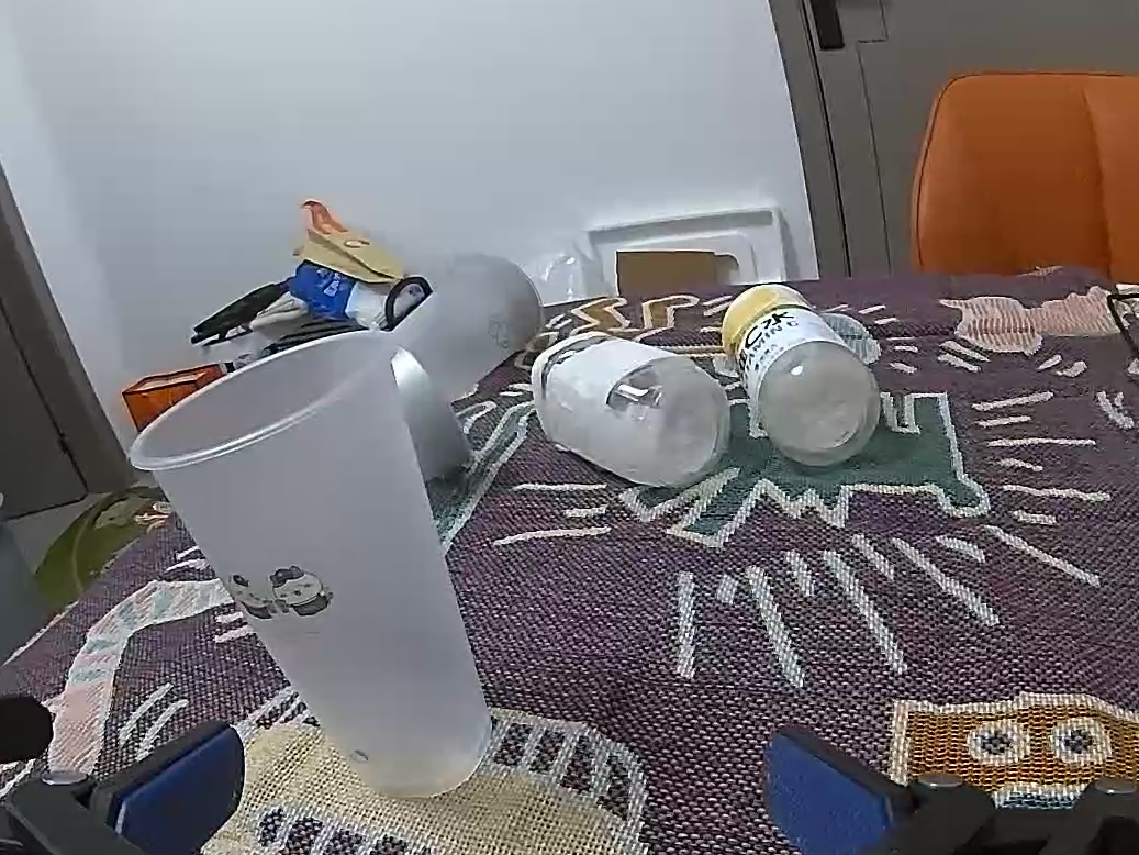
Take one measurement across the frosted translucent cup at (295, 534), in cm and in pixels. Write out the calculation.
Real size ≈ 14.2 cm
Edge pixels: (252, 365), (356, 769)
Size in pixels = √((356 − 252)² + (769 − 365)²) = 417 px
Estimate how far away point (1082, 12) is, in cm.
106.0
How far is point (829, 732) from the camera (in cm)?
25.3
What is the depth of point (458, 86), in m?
1.741
